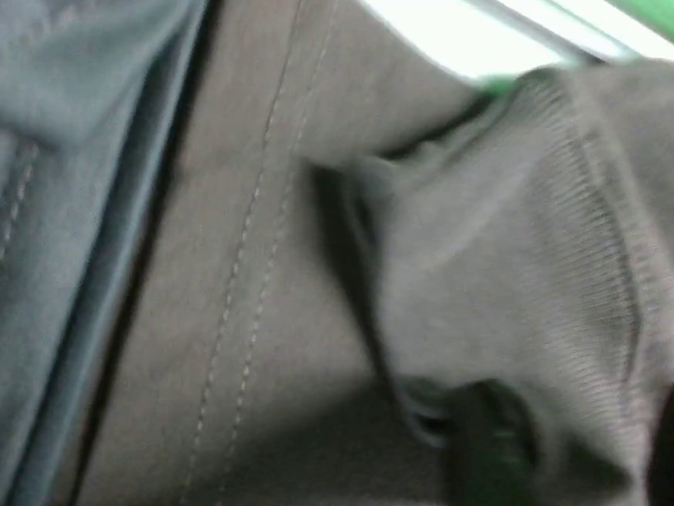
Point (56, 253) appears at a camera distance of 10 centimetres.
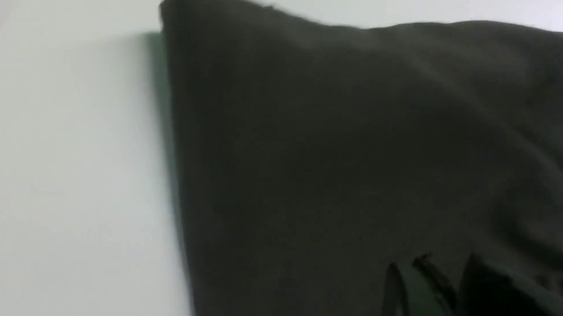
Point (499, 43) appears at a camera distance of 40 centimetres.
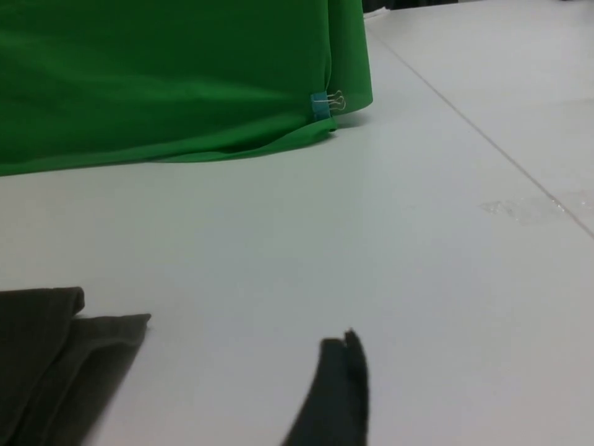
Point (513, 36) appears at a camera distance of 101 centimetres.
